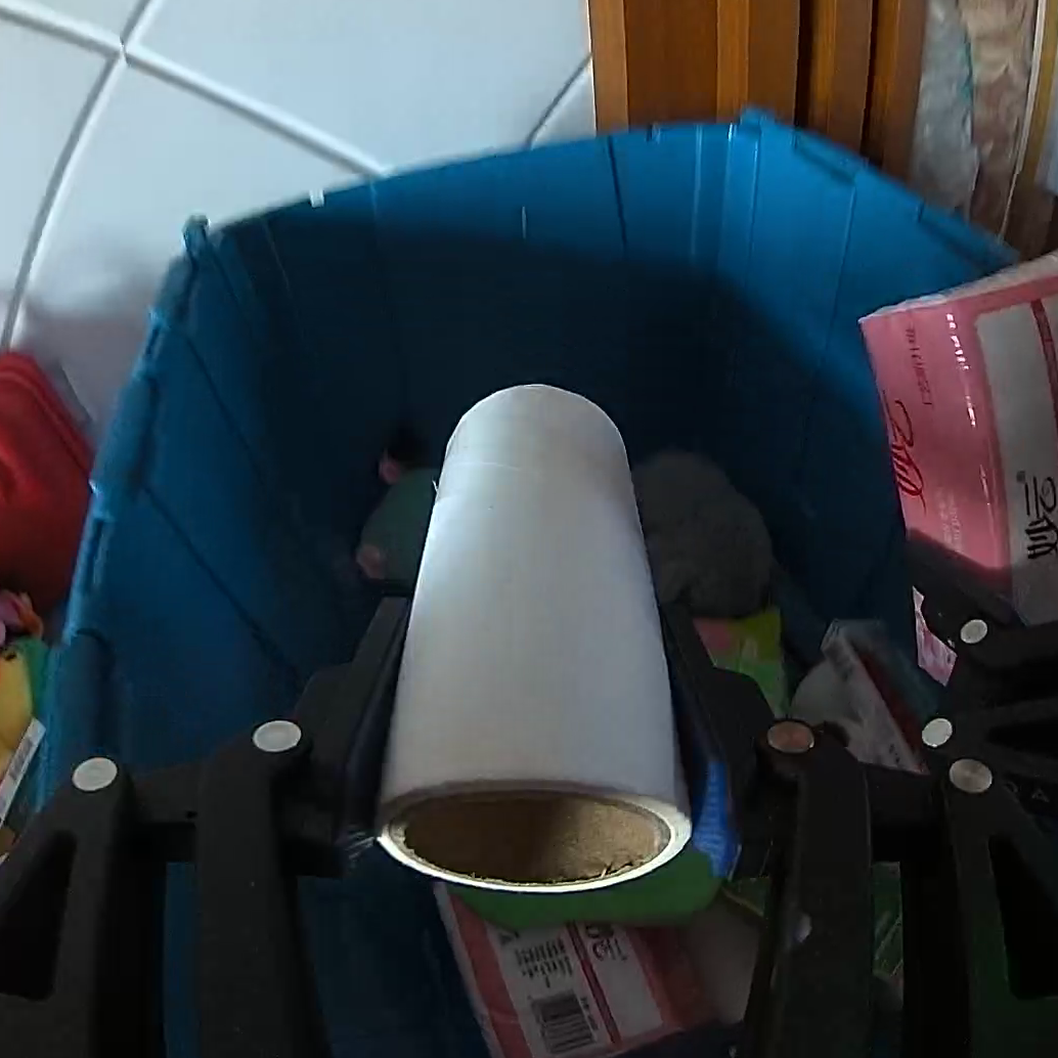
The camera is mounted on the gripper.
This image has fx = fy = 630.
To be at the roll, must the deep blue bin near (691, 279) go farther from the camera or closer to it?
Closer
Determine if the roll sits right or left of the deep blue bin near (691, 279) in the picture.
Left
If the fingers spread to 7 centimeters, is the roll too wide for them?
No
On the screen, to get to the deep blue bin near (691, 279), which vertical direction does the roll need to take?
Up
